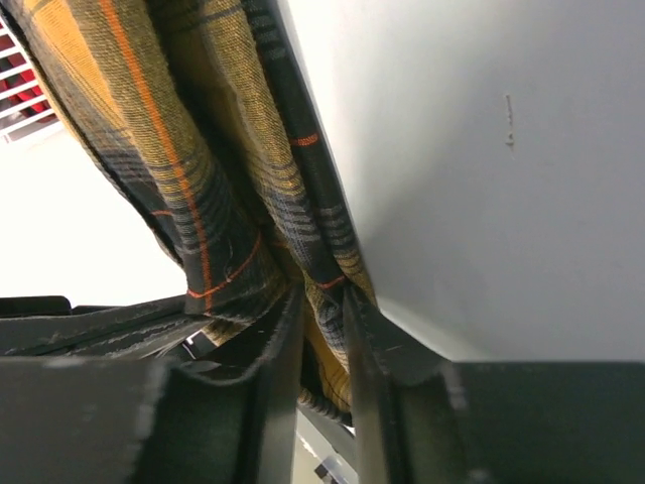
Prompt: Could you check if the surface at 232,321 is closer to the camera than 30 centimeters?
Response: Yes

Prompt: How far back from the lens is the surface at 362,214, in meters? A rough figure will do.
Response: 0.12

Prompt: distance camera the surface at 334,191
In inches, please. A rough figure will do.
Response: 5

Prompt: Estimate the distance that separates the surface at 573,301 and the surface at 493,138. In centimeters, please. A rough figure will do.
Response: 4

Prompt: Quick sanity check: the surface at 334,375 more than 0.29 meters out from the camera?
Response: No

